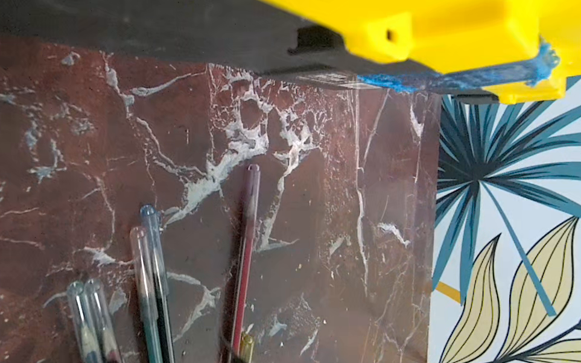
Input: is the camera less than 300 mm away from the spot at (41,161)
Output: Yep.
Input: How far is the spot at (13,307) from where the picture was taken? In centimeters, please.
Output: 14.9
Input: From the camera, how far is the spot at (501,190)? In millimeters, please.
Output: 759
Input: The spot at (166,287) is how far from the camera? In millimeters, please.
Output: 214
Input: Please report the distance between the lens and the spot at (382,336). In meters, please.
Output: 0.549
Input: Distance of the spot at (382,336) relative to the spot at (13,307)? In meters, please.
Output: 0.468
